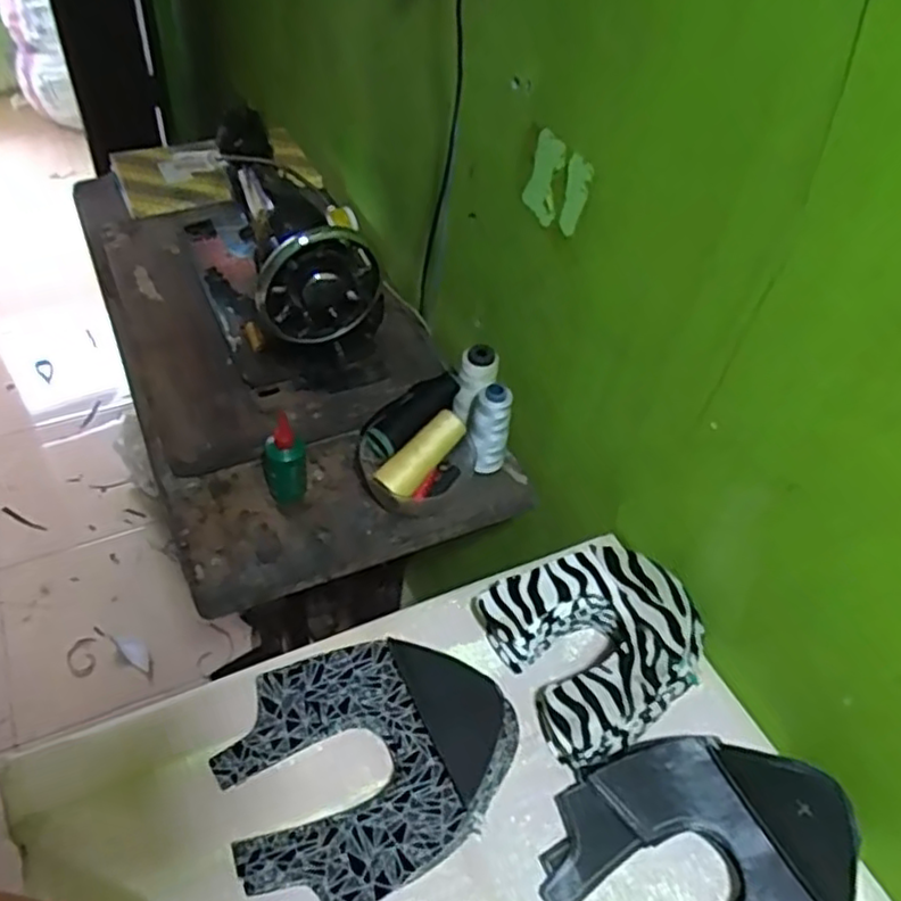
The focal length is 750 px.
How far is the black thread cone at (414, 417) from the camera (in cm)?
82.4
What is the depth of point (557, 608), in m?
0.64
